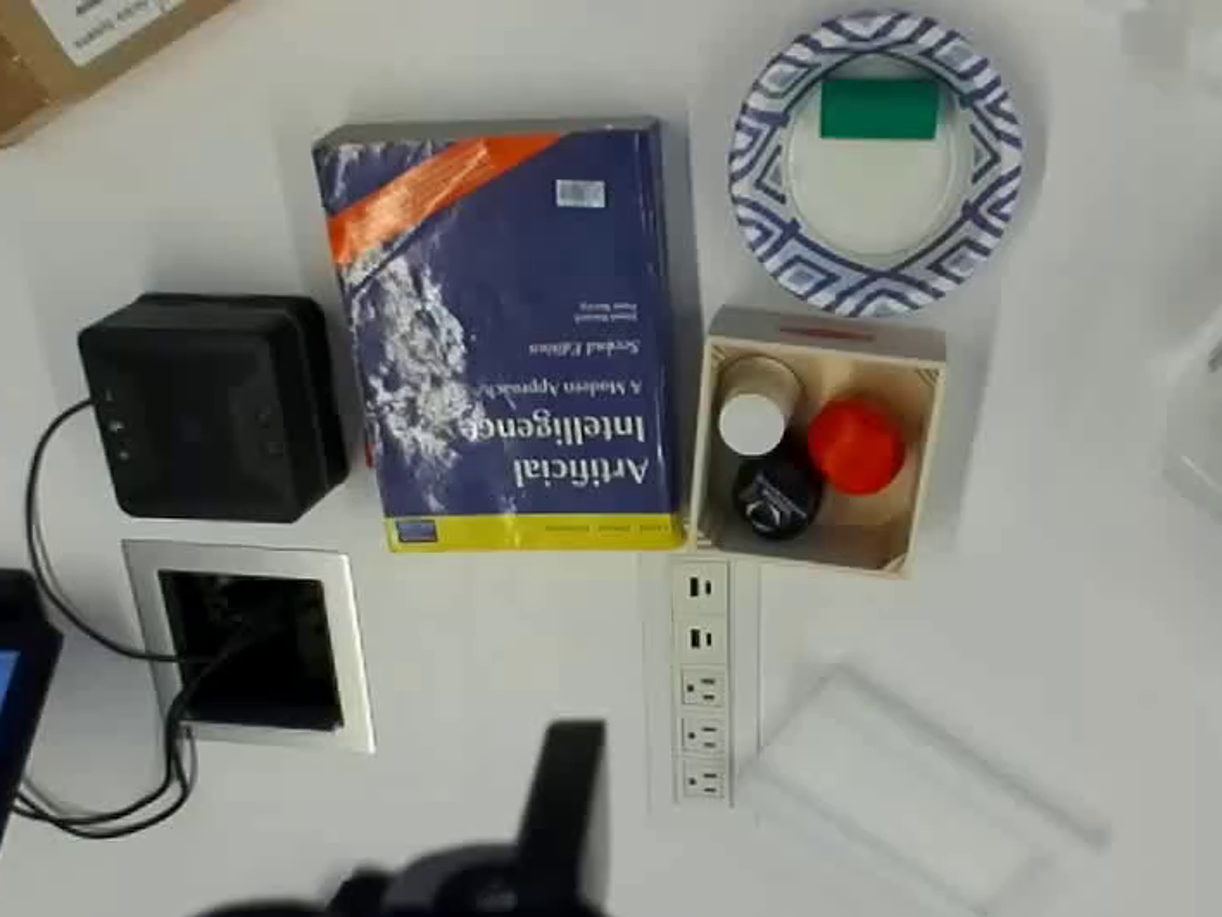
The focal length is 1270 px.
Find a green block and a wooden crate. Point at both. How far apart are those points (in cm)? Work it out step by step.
Green block: pixel (881, 109), depth ≈ 64.0 cm
Wooden crate: pixel (910, 470), depth ≈ 74.5 cm
Difference in the image plane ≈ 17.2 cm
Depth difference = 74.5 - 64.0 = 10.5 cm
Distance = √(difference in the image plane² + depth difference²) = √(17.2² + 10.5²) = 20.2 cm
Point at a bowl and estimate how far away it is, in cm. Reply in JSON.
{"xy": [768, 163], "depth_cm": 67.1}
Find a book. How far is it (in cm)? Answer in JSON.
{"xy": [508, 344], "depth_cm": 70.7}
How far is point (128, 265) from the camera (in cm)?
76.2
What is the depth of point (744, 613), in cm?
82.2
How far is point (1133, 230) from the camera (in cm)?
68.0
